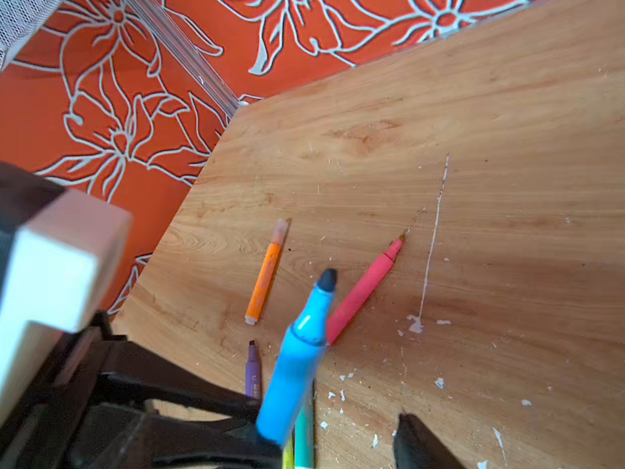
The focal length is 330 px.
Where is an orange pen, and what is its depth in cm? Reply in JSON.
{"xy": [261, 290], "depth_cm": 40.1}
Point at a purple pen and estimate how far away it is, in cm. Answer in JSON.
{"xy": [254, 374], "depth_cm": 34.4}
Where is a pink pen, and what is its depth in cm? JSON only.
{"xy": [366, 286], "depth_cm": 30.7}
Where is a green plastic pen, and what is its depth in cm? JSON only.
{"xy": [310, 465], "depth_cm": 26.2}
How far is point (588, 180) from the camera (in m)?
0.244
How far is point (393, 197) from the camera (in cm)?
35.5
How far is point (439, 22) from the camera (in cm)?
45.6
